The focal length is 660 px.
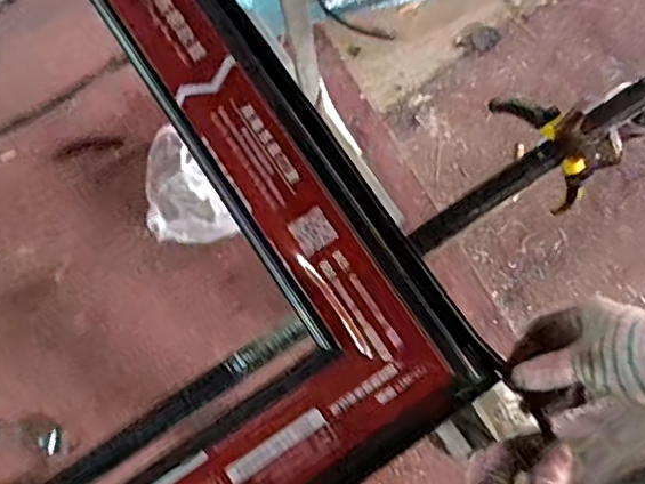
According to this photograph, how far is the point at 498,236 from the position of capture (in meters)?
1.439

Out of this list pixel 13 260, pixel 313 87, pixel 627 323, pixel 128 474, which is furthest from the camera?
pixel 13 260

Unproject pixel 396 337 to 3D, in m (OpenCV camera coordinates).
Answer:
(0.050, 0.063, 0.439)

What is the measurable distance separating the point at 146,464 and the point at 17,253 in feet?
3.700

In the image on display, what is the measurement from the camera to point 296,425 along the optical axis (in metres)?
0.437

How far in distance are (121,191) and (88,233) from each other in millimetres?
117

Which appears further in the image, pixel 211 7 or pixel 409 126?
pixel 409 126

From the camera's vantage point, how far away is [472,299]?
4.690ft

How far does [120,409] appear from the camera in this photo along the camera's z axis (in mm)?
1428

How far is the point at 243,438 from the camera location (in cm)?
43.6

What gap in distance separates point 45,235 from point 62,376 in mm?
305

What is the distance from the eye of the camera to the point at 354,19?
1.535m

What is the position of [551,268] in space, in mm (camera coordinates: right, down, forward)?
(505, 59, 1431)

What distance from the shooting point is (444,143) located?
1481 mm

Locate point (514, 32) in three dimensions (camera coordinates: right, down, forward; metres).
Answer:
(0.458, -0.500, 1.526)

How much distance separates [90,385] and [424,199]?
0.816 m

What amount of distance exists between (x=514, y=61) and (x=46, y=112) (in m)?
1.092

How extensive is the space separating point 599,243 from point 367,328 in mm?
1150

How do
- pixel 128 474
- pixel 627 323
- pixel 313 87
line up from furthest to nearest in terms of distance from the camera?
pixel 313 87
pixel 128 474
pixel 627 323

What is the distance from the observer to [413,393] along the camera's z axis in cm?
43.5

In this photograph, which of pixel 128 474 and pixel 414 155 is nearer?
pixel 128 474

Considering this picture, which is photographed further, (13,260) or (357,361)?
(13,260)

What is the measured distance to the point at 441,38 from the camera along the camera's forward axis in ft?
5.029
